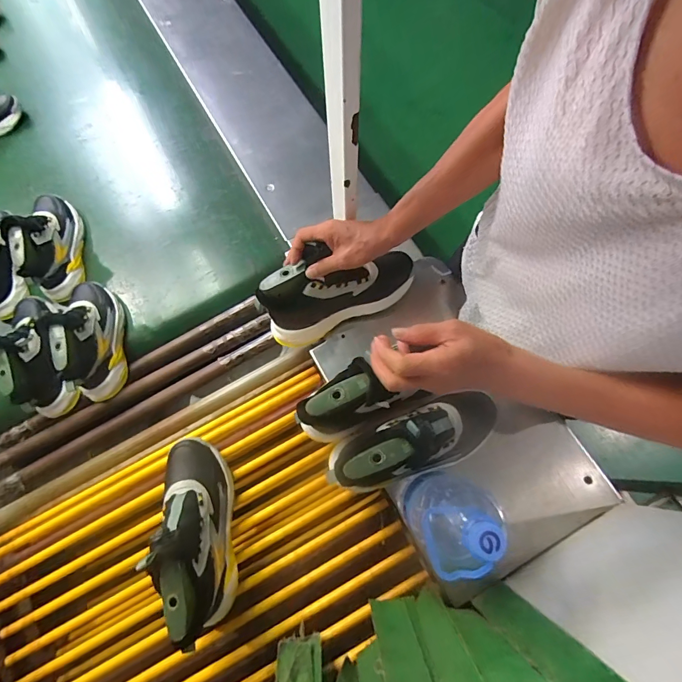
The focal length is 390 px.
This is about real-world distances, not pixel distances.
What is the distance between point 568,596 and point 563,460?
0.216m

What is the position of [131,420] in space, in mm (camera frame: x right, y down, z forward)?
(-402, 151, 723)

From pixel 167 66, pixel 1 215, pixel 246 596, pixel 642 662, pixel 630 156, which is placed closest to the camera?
pixel 630 156

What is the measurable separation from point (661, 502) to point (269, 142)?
1274mm

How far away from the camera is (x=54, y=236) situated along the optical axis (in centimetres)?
79.4

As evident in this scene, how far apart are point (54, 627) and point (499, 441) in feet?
2.461

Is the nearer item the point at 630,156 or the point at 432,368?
the point at 630,156

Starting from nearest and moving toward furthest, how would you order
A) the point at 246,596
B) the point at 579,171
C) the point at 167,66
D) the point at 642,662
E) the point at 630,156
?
the point at 630,156 < the point at 579,171 < the point at 642,662 < the point at 246,596 < the point at 167,66

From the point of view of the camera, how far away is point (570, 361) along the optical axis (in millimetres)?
418

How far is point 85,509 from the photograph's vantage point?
0.652 metres

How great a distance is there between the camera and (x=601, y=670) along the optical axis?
336mm

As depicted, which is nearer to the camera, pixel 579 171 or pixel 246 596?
pixel 579 171

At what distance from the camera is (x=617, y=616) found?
385 mm

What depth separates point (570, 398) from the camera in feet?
1.279

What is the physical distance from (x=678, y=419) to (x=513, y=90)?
1.071ft

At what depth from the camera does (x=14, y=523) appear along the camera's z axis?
0.655 m

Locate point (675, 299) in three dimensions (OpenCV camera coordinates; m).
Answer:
(0.225, -0.028, 0.268)

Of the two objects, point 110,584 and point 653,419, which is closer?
point 653,419

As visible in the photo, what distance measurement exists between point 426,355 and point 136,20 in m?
1.282

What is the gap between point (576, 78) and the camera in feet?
0.848

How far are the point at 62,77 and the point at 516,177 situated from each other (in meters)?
1.200

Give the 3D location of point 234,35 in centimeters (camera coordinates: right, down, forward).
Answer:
(-27.6, -78.4, 97.6)

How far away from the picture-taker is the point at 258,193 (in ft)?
2.899
